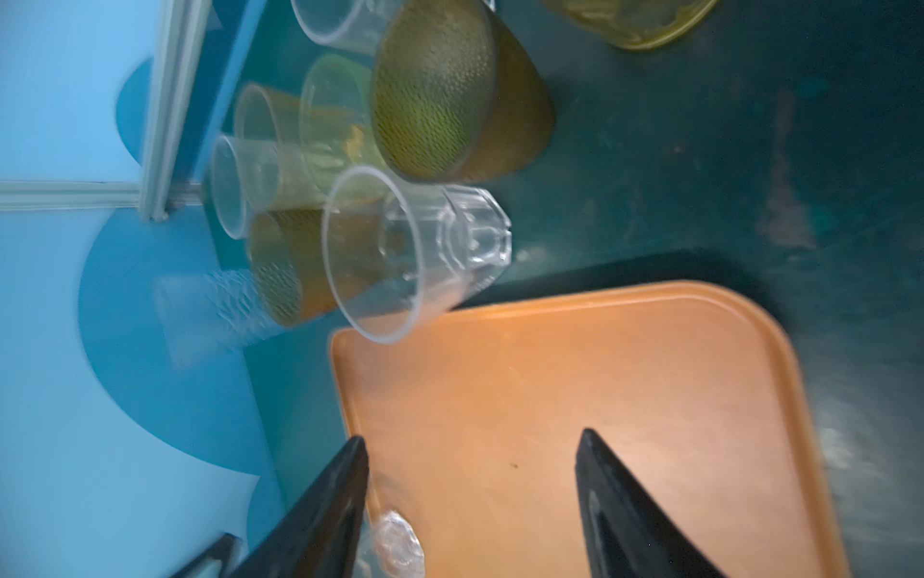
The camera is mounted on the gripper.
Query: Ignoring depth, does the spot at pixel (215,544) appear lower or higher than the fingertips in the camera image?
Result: lower
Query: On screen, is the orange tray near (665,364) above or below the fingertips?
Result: above
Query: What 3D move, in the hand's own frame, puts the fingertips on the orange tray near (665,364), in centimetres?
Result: right by 10.2cm / down by 2.7cm / forward by 6.1cm
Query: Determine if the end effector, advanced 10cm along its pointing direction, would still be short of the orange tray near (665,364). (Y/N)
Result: N
